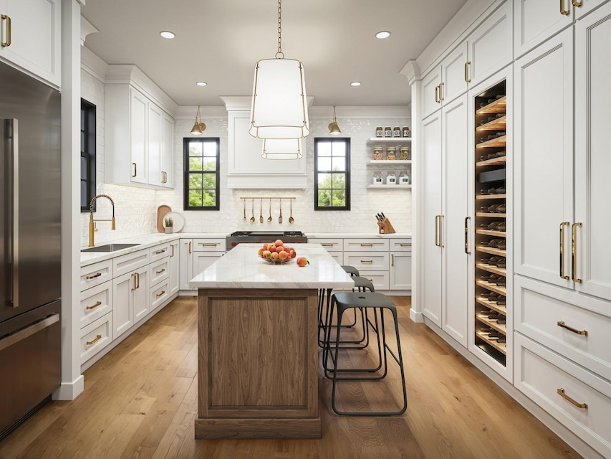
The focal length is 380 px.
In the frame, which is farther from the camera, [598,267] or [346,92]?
[346,92]

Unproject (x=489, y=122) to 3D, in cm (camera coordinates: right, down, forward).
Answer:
(130, -75, 276)

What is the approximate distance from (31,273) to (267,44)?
276 centimetres

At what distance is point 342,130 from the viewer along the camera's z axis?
570 centimetres

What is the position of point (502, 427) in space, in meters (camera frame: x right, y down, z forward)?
(1.06, 1.07, 2.11)

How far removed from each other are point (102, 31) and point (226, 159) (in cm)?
261

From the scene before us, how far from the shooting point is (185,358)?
3.02 m

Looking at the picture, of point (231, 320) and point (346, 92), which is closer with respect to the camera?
point (231, 320)

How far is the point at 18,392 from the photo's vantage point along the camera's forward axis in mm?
1893

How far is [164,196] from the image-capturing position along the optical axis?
5.56 meters

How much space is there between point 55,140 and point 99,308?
52.0 inches

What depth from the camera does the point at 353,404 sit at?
2330mm

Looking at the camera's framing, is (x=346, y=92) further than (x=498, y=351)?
Yes

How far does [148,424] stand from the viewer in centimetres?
204

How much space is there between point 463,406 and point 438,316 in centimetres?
131

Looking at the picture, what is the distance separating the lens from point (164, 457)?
1769 millimetres

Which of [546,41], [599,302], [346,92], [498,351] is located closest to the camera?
[599,302]

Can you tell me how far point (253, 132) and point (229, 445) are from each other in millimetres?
1862

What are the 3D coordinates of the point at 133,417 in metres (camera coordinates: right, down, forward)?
(-0.98, 1.07, 2.12)

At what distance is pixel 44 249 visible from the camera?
2.05 m

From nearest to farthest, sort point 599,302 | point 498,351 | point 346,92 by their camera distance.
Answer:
point 599,302, point 498,351, point 346,92

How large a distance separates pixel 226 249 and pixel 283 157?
2.11 metres

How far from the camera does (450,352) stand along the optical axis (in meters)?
3.28
